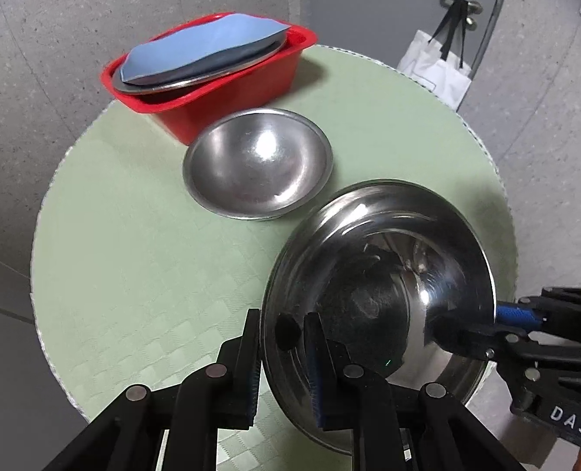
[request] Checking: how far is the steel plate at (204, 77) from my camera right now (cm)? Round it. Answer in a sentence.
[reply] The distance from the camera to the steel plate at (204, 77) is 21 cm.
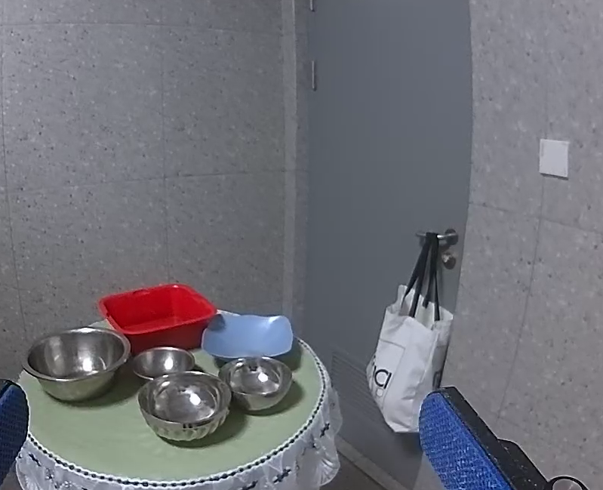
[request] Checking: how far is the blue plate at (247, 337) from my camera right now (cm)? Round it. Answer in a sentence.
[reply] The distance from the camera to the blue plate at (247, 337) is 98 cm.
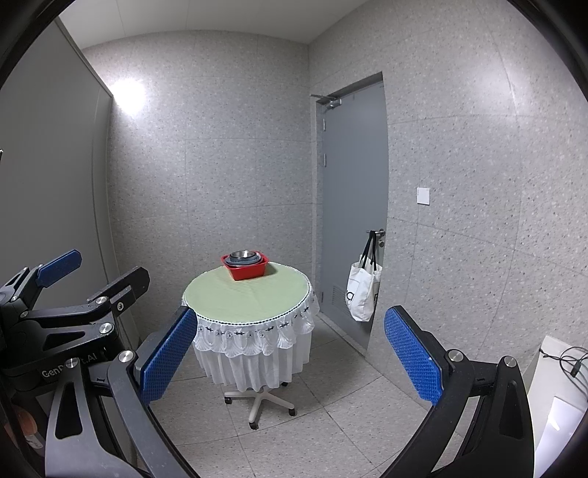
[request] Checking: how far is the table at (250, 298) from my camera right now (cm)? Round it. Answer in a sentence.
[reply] The distance from the camera to the table at (250, 298) is 93 cm.
